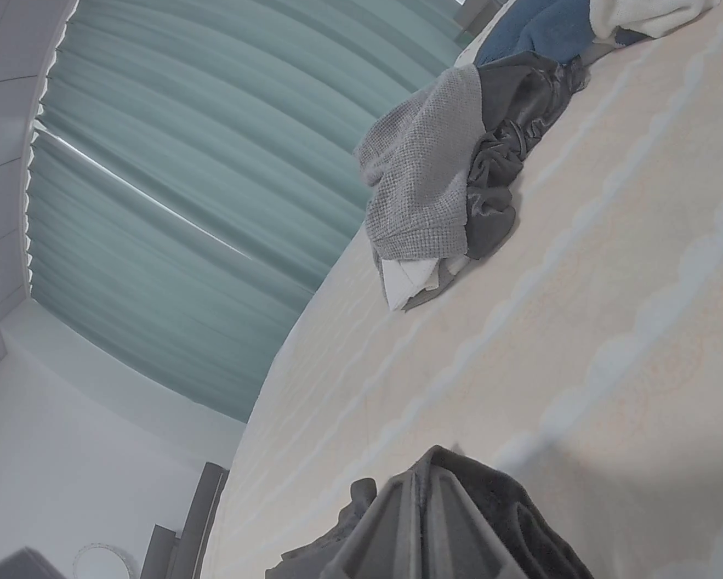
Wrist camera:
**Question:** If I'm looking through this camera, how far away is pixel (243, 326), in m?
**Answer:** 1.923 m

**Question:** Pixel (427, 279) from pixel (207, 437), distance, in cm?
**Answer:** 272.8 cm

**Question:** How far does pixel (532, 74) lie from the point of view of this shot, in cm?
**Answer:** 22.0 cm

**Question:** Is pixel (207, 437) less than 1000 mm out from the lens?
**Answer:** no

